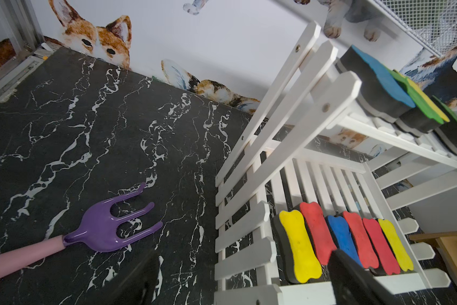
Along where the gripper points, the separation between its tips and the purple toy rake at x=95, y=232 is 11.2 cm.
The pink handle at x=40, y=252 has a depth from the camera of 21.1 cm.
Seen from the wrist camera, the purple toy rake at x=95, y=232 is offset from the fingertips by 20.2 cm left.
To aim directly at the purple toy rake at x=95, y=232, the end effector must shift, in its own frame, down.
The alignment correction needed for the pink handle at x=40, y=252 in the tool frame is 24.0 cm left and 10.0 cm down.
